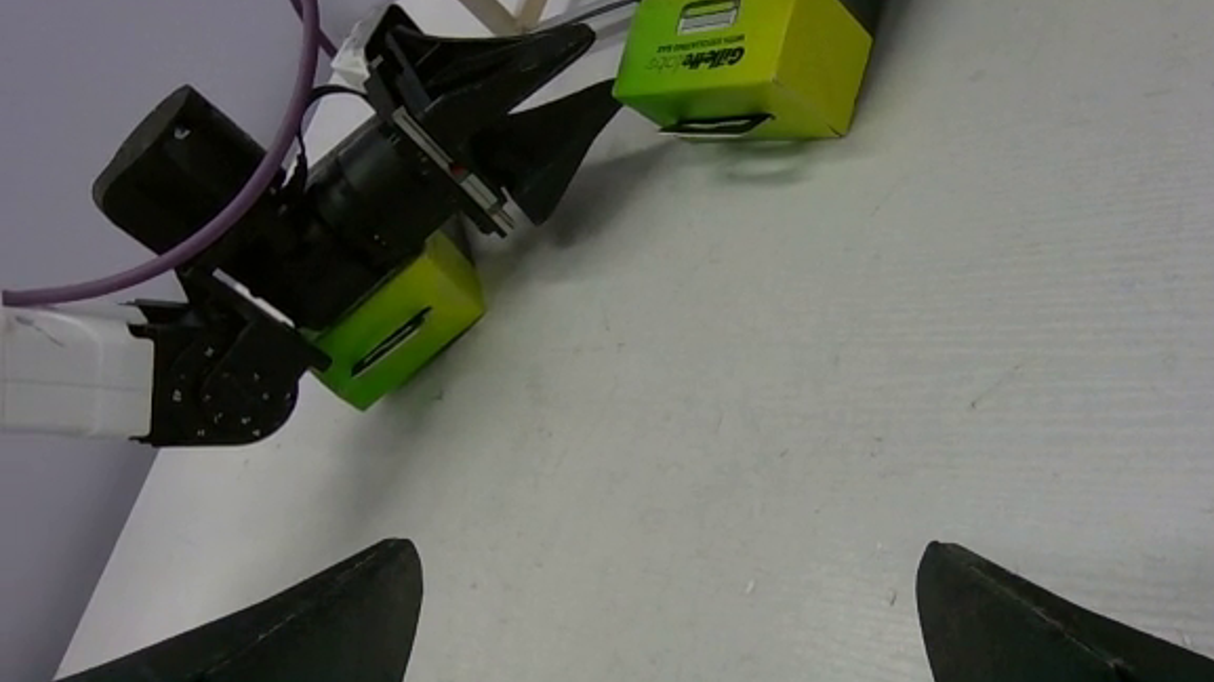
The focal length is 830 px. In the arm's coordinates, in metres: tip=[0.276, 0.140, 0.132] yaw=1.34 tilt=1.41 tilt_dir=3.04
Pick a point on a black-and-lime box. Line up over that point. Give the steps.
Black-and-lime box: at (750, 38)
Where the gripper would land: (940, 678)
Error right in the picture ≈ -0.016 m
Error up in the picture ≈ 0.244 m
Picture right, in the arm's axes = (cos(yaw), sin(yaw)) = (cos(1.34), sin(1.34)) = (0.229, 0.973)
Picture up, in the arm's axes = (-sin(yaw), cos(yaw)) = (-0.973, 0.229)
Move = error right * picture right + error up * picture up = -0.016 * (0.229, 0.973) + 0.244 * (-0.973, 0.229) = (-0.241, 0.040) m
Target = tip + move = (0.276, 0.140) + (-0.241, 0.040) = (0.035, 0.180) m
Length of the move = sqrt((-0.241)^2 + 0.040^2) = 0.244 m
Lined up before moving (within 0.02 m)? 0.244 >= 0.02, so no
